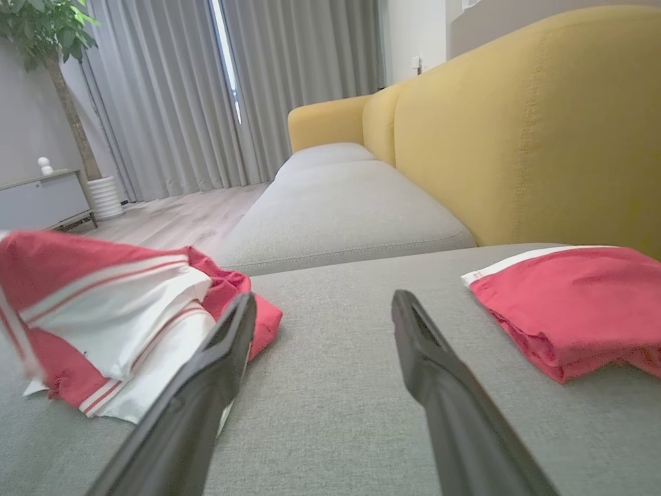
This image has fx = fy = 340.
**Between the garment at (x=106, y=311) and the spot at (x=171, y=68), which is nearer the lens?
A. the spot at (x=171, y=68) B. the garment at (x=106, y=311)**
B

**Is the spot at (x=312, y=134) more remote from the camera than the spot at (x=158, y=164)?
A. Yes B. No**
B

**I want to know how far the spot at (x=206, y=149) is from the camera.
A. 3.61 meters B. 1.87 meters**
A

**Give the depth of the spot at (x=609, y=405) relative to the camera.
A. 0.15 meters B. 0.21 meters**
B

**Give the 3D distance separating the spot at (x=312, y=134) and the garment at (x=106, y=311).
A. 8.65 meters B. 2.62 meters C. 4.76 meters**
B

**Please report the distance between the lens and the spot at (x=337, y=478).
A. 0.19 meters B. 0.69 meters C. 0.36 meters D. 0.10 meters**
A

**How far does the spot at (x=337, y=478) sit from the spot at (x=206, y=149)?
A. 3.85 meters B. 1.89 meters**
A

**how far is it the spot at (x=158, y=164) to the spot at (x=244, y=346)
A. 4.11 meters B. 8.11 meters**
A

